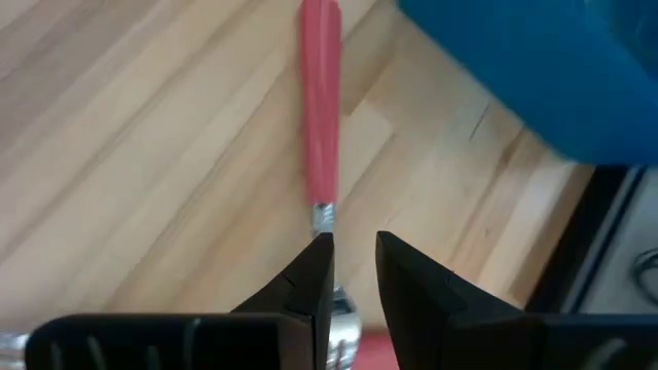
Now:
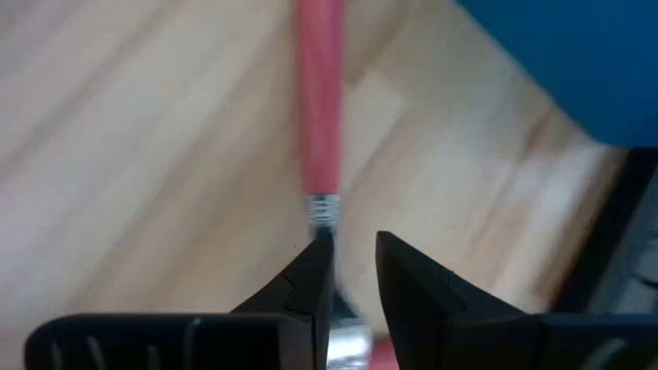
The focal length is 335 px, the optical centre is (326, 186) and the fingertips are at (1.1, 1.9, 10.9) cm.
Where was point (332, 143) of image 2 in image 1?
[330, 163]
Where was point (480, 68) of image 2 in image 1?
[459, 97]
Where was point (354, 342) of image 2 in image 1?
[345, 331]
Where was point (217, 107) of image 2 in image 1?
[234, 135]
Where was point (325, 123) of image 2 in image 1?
[324, 147]
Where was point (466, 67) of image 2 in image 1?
[446, 97]
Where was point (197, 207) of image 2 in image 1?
[215, 219]
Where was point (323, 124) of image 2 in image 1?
[322, 148]
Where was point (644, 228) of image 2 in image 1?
[612, 234]
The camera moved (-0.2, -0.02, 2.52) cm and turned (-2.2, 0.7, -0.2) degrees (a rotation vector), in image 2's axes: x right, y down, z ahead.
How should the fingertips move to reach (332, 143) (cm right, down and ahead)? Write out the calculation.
In image 1: (330, 163)
Lens distortion: small
Corrected for the turn = (330, 163) rotated by (2.2, -0.7, 0.2) degrees = (326, 150)
Shift in y = 150 − 143 = 7 px, too small to triangulate
Depth by eye ≈ 12.3 cm
Right of the camera = (x − centre x) × depth / focal length = (332 − 326) × 12.3 / 335 = 0.2 cm
Down from the camera = (y − centre y) × depth / focal length = (143 − 186) × 12.3 / 335 = -1.6 cm
From the fingertips = (right, down, depth) − fingertips = (0.2, -1.6, 12.3) − (1.1, 1.9, 10.9) = (-0.9, -3.5, 1.4) cm
Between the fingers? no
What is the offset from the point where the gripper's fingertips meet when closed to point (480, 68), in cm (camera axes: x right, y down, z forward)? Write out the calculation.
In image 1: (459, 97)
Lens distortion: small
Corrected for the turn = (459, 97) rotated by (2.2, -0.7, 0.2) degrees = (456, 84)
Shift in x = 456 − 480 = -24 px
Pixels from centre = 456 − 326 = 130 px
Depth = (focal length × move right − pixels from centre × move ahead) / shift = (335 × (-0.2) − 130 × 2.52) / (-24) = (-67 − 327.6) / (-24) = -394.6 / (-24) = 16.4 cm
Right of the camera = (x − centre x) × depth / focal length = (480 − 326) × 16.4 / 335 = 7.5 cm
Down from the camera = (y − centre y) × depth / focal length = (68 − 186) × 16.4 / 335 = -5.8 cm
From the fingertips = (right, down, depth) − fingertips = (7.5, -5.8, 16.4) − (1.1, 1.9, 10.9) = (6.4, -7.7, 5.5) cm
Between the fingers? no
